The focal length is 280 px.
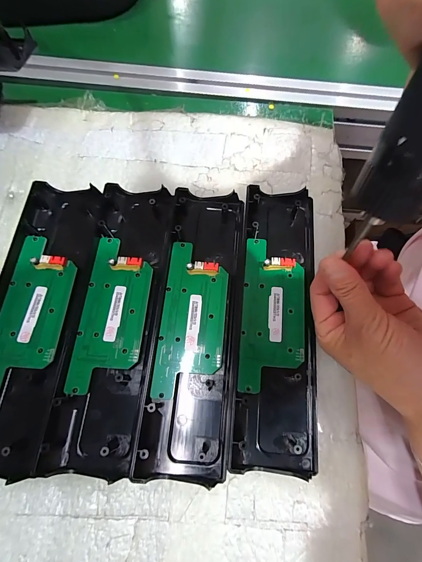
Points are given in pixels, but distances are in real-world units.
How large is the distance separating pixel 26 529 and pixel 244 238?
28.4cm

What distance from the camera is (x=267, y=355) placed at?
0.747 ft

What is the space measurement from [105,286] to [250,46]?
45.4 centimetres

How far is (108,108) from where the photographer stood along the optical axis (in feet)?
1.155

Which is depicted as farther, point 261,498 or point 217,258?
point 217,258

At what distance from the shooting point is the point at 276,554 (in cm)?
18.8

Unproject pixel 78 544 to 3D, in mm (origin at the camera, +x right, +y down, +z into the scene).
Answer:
(-94, 189, 197)

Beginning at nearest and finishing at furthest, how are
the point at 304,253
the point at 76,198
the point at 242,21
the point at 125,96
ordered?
1. the point at 304,253
2. the point at 76,198
3. the point at 125,96
4. the point at 242,21

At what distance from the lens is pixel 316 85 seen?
0.363 meters

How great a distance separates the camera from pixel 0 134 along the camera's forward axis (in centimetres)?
33.2

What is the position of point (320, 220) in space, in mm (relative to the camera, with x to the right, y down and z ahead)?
(116, -63, 287)

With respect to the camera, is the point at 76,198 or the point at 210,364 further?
the point at 76,198

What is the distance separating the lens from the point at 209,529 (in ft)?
0.644

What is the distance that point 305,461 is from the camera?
20.3 centimetres

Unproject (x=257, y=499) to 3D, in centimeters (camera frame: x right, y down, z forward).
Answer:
(3.6, 16.5, 20.1)

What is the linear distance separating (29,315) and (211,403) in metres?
0.172

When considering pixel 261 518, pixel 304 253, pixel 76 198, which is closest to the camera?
pixel 261 518

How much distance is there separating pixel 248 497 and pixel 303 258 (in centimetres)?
20.4

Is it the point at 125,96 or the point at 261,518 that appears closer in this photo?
the point at 261,518

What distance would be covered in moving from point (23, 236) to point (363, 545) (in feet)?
1.256

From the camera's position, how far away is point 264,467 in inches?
7.95

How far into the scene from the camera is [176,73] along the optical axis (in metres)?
0.373

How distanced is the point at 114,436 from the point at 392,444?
0.825 ft
